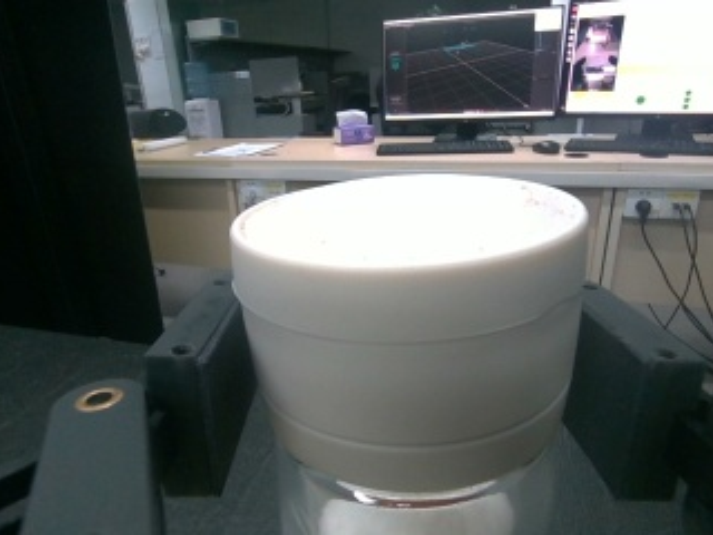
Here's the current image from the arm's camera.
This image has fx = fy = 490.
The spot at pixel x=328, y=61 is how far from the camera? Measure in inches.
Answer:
197.5in
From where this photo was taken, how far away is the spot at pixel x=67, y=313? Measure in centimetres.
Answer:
148.0cm
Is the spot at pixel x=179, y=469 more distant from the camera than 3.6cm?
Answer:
yes
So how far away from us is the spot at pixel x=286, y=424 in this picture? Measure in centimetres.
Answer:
7.8cm
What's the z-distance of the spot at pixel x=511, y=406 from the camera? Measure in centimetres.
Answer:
7.1cm
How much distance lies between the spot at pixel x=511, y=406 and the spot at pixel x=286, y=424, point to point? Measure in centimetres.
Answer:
3.5cm
